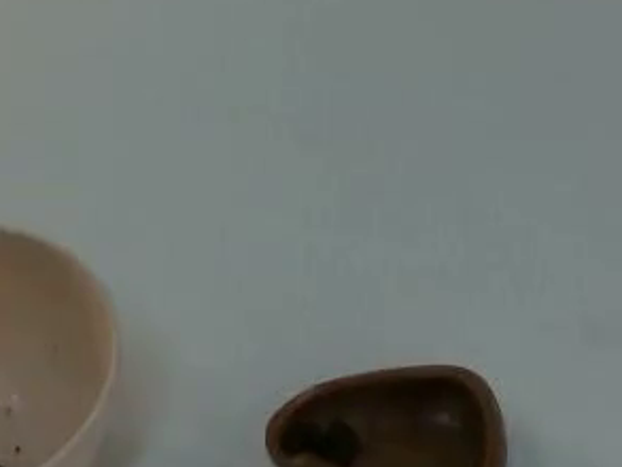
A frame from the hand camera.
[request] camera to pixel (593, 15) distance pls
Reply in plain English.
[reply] From the viewpoint of this photo, pixel (593, 15) is 746 mm away.
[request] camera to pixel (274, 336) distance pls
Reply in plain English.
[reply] From the viewpoint of this photo, pixel (274, 336) is 572 mm away.
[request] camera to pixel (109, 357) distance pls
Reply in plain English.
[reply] From the viewpoint of this photo, pixel (109, 357) is 475 mm away.
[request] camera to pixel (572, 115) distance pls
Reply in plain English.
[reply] From the viewpoint of this photo, pixel (572, 115) is 681 mm away.
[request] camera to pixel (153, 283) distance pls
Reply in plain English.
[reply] From the viewpoint of this photo, pixel (153, 283) is 595 mm away.
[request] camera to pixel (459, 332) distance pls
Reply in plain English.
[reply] From the viewpoint of this photo, pixel (459, 332) is 573 mm away.
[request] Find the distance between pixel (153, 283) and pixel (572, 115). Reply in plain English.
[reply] Measured point to point, pixel (153, 283) and pixel (572, 115) are 241 mm apart.
